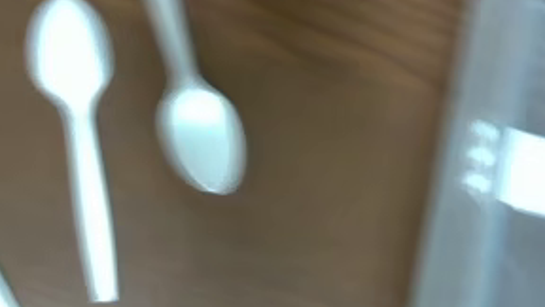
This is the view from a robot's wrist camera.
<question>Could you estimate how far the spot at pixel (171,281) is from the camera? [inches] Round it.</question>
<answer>Relative to the camera, the spot at pixel (171,281) sits at a depth of 13 in.</answer>
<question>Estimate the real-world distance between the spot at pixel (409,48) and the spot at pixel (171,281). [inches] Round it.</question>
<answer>The spot at pixel (409,48) and the spot at pixel (171,281) are 8 in apart.</answer>
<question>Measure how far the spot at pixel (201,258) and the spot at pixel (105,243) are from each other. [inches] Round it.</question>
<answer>Measured in 3D, the distance from the spot at pixel (201,258) to the spot at pixel (105,243) is 2 in.</answer>
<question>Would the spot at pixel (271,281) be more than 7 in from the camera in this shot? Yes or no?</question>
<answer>yes</answer>
